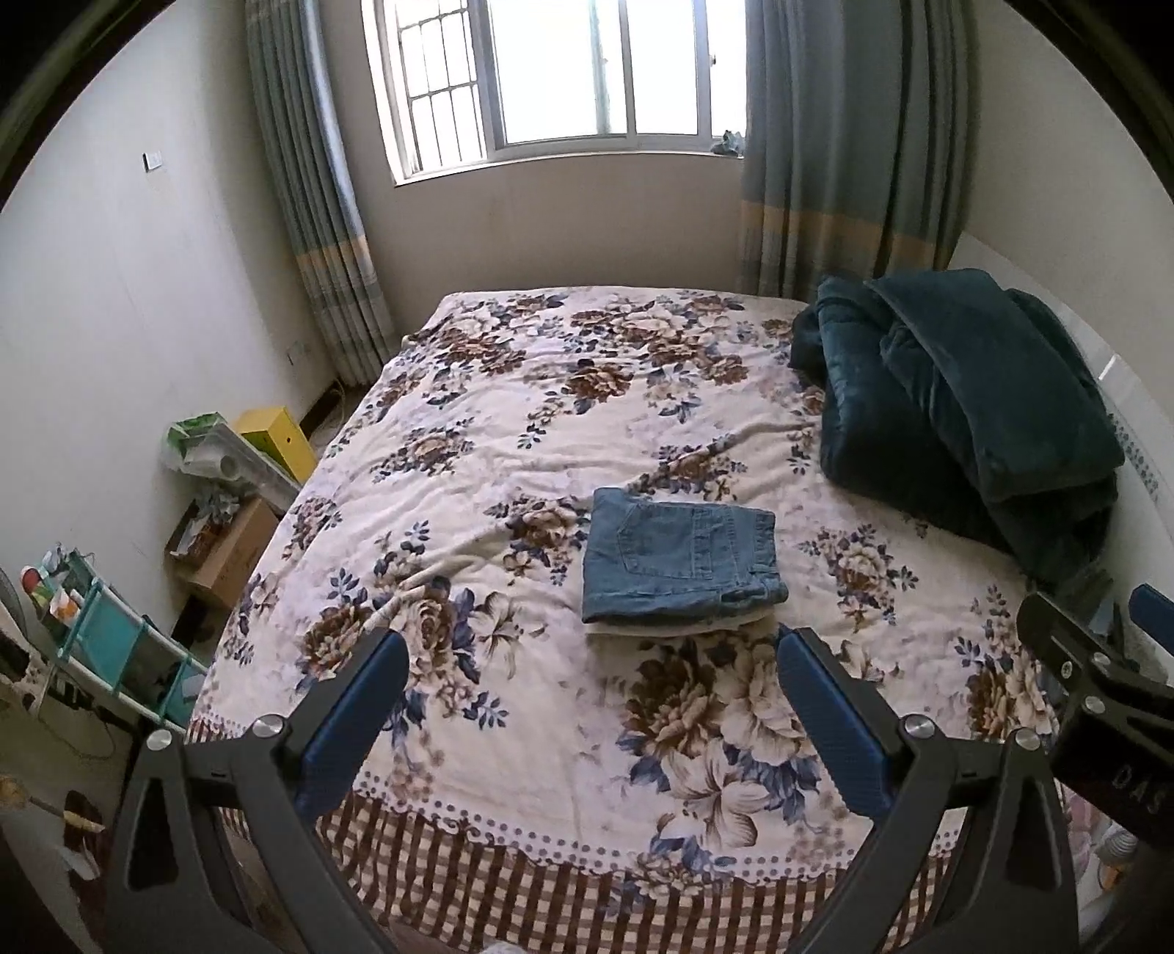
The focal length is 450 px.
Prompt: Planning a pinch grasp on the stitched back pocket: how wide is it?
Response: 5.5 inches

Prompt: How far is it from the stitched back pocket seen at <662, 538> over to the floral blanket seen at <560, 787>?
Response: 15.2 inches

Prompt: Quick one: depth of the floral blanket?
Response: 19.5 inches

